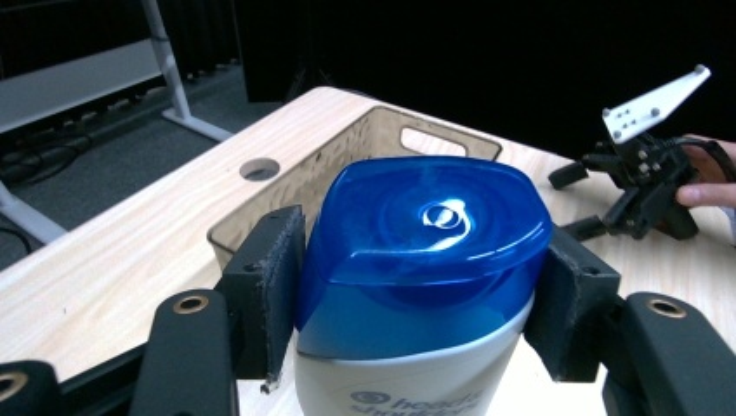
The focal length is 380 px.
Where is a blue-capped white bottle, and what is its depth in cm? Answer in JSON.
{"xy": [433, 229], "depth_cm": 7.4}
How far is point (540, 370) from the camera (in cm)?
29.5
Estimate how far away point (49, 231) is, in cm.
119.8
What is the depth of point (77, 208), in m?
1.328
